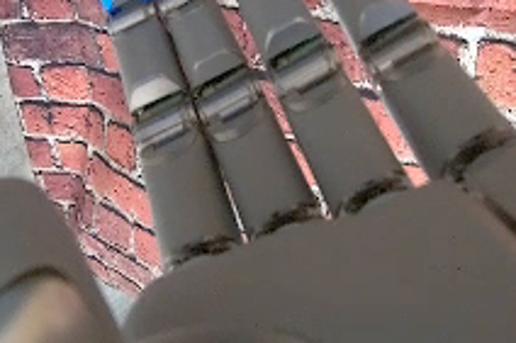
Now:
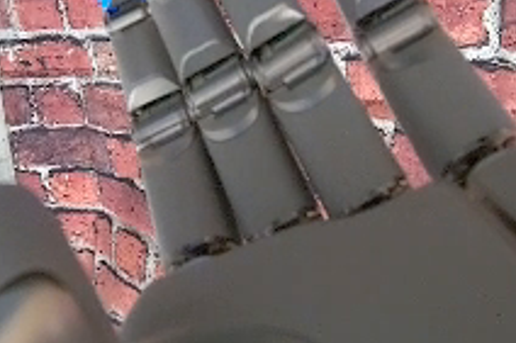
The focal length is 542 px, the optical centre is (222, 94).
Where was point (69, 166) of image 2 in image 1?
[60, 61]
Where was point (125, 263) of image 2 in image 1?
[116, 154]
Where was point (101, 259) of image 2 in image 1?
[93, 150]
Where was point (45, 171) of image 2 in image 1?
[37, 66]
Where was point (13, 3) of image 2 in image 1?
out of view
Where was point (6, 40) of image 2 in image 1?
out of view
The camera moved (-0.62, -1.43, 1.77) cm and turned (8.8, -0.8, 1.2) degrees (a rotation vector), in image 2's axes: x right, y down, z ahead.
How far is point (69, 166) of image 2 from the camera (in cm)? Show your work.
Match in image 1: (60, 61)
Lens distortion: small, but non-square pixels can throw off triangulation
Depth by eye ≈ 86.1 cm
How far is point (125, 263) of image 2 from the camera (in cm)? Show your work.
Match in image 1: (116, 154)
Lens distortion: small, but non-square pixels can throw off triangulation
Depth by eye ≈ 81.4 cm
